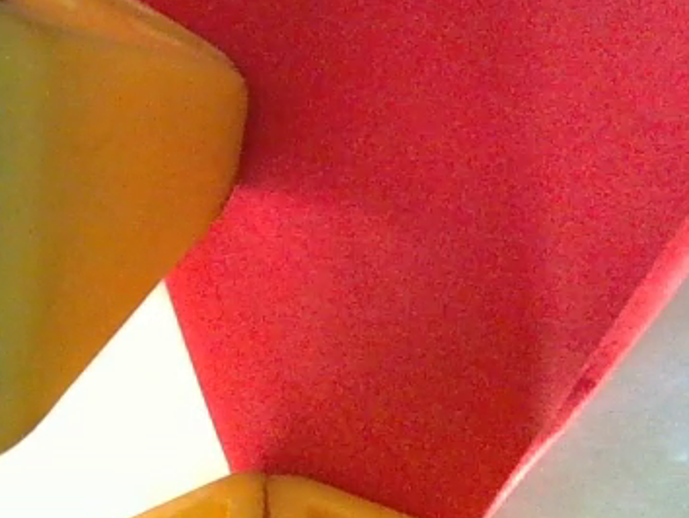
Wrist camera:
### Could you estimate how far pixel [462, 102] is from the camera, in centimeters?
approximately 6.5 cm

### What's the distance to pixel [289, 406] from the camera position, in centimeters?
approximately 8.5 cm

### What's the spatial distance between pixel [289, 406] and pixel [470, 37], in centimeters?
approximately 4.4 cm

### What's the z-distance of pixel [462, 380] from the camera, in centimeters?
approximately 7.4 cm

